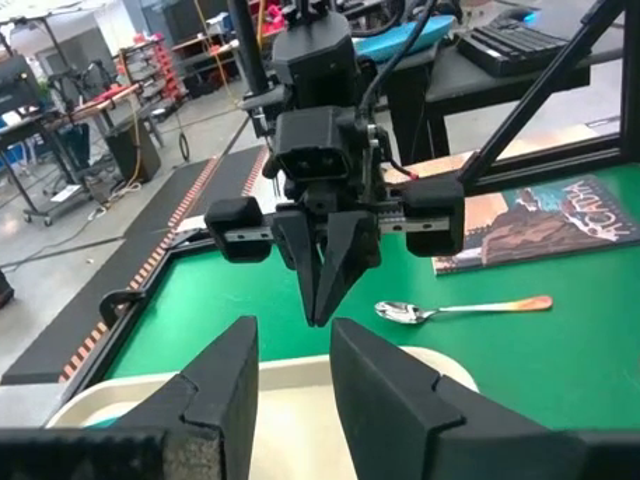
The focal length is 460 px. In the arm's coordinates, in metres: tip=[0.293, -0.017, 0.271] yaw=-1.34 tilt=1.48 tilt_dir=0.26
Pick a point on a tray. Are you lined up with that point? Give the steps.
Tray: pixel (301, 466)
Where the gripper would land if it went straight down: below the image
Error right in the image ≈ -0.057 m
Error up in the image ≈ 0.236 m
Image right, in the arm's axes = (cos(yaw), sin(yaw)) = (cos(-1.34), sin(-1.34)) = (0.229, -0.973)
Image up, in the arm's axes = (-sin(yaw), cos(yaw)) = (0.973, 0.229)
Move = error right × image right + error up × image up = -0.057 × (0.229, -0.973) + 0.236 × (0.973, 0.229) = (0.217, 0.110) m
New position = tip + move = (0.293, -0.017) + (0.217, 0.110) = (0.510, 0.093) m
Length of the move = √(0.217² + 0.110²) = 0.243 m
Lined up (within 0.02 m)? 0.243 ≥ 0.02, so no
